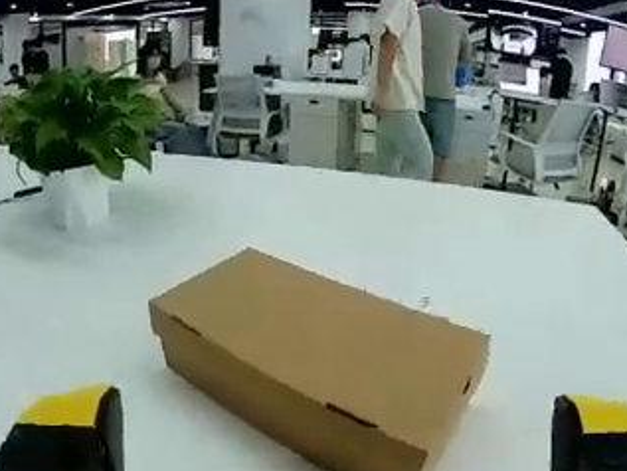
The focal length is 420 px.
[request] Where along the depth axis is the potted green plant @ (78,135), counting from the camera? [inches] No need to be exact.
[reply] Close to 25 inches.
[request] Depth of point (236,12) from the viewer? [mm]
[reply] The depth is 5231 millimeters.
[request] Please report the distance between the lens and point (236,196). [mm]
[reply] 933 millimeters, roughly.
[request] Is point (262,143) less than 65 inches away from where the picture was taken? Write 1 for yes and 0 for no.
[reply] 0
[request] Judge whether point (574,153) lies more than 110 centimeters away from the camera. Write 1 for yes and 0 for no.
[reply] 1
